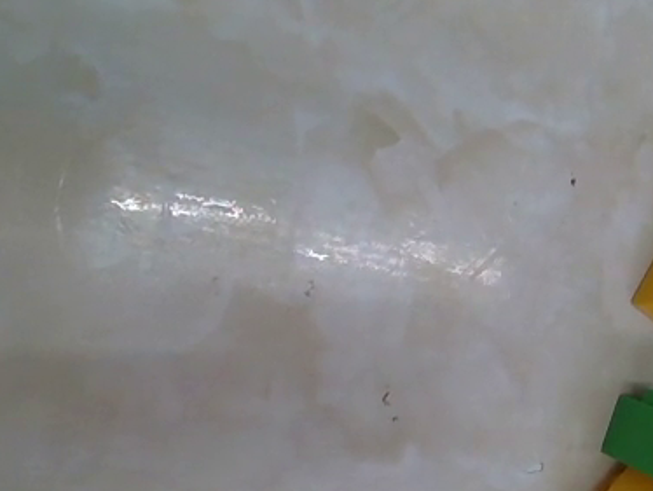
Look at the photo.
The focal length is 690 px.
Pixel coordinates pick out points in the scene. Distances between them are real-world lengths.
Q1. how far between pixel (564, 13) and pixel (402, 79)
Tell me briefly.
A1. Looks like 0.052m.

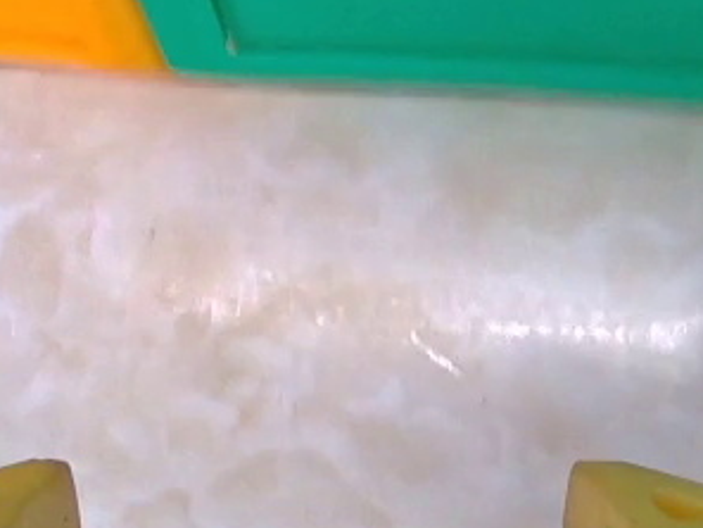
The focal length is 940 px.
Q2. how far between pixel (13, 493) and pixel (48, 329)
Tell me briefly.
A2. Looks like 0.151m.

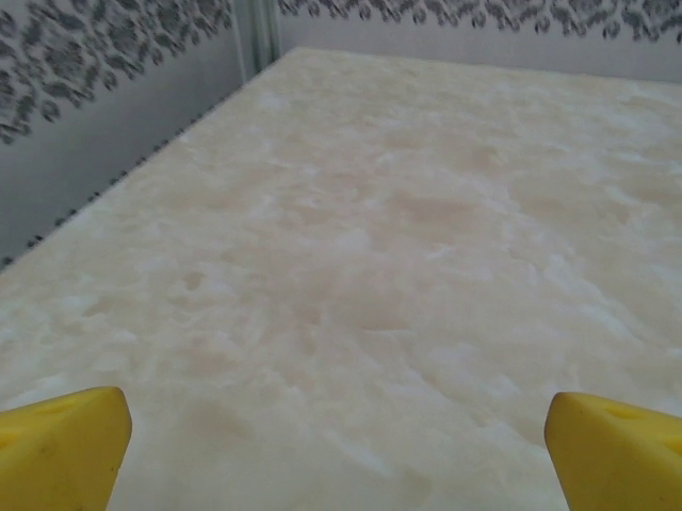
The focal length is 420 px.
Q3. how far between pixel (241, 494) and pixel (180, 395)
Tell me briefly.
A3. Looks like 0.050m.

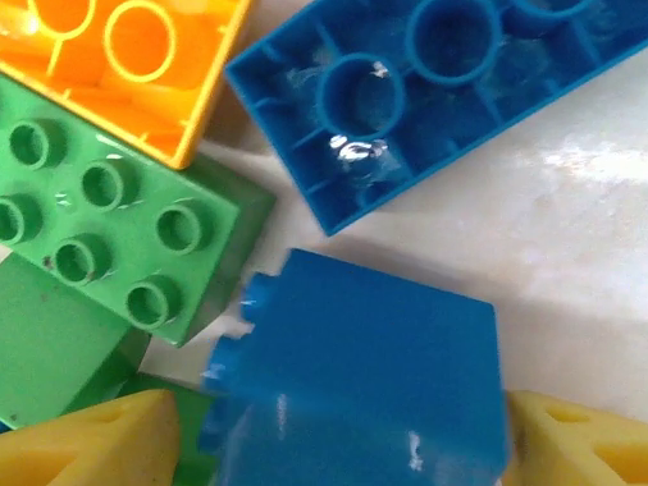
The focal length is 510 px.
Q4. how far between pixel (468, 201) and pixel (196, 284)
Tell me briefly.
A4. Looks like 0.054m.

